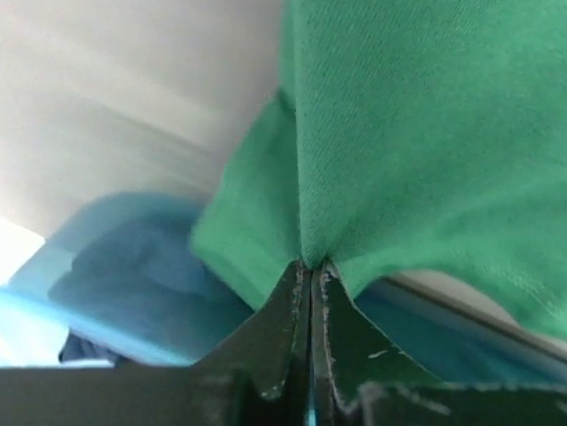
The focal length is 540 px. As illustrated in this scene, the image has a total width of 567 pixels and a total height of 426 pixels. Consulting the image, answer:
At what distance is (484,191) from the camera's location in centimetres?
15.7

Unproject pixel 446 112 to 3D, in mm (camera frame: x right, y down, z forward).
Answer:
(42, -26, 136)

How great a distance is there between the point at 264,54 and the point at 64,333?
21.7 centimetres

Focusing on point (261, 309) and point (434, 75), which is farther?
point (434, 75)

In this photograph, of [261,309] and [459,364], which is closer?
[261,309]

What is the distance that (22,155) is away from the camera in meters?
0.27

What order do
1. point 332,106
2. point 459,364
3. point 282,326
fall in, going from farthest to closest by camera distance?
point 459,364 > point 332,106 > point 282,326

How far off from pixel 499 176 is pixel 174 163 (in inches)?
5.03

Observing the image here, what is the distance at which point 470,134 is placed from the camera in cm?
14.1

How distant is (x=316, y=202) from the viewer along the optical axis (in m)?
0.14

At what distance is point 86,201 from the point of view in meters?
0.29

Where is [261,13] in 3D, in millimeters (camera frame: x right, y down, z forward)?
(-6, -53, 144)

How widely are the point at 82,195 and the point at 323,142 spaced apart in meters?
0.19

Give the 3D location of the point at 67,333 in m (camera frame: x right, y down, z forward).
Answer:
(-0.119, 0.066, 0.305)

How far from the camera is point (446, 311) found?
0.716 feet

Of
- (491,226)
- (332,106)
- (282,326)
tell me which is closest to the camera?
(282,326)

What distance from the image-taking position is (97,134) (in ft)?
0.75

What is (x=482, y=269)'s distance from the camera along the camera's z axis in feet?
0.61

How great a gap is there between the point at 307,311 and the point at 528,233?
9.4cm

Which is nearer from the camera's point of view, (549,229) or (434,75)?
(434,75)

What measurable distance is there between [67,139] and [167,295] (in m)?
0.08

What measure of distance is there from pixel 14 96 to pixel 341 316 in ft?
0.63

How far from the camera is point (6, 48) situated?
0.21 metres
